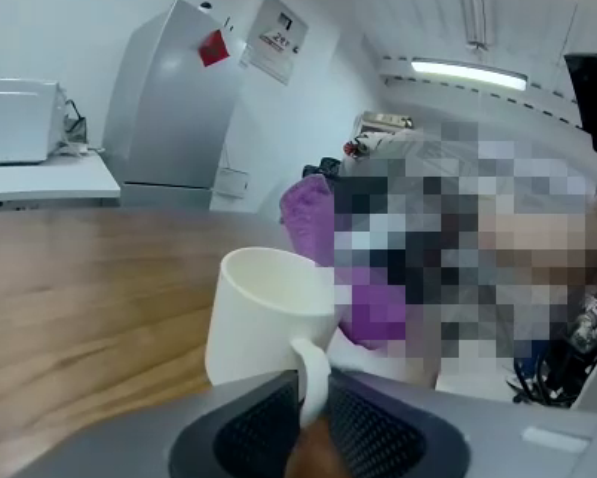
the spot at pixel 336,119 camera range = 2.483 meters
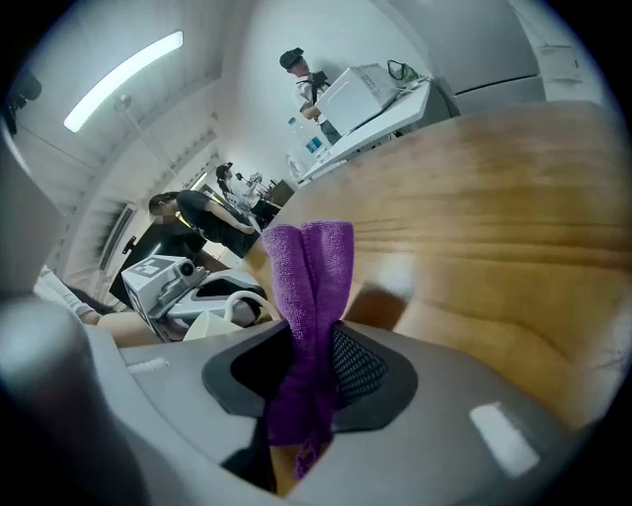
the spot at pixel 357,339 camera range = 0.067 meters
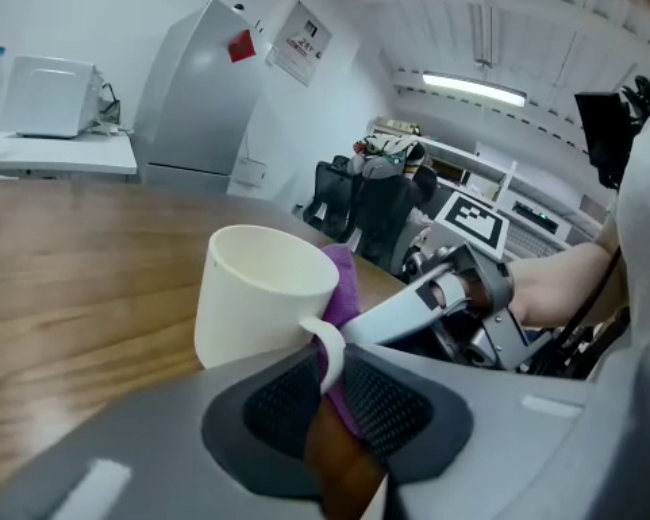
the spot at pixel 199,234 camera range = 0.293 meters
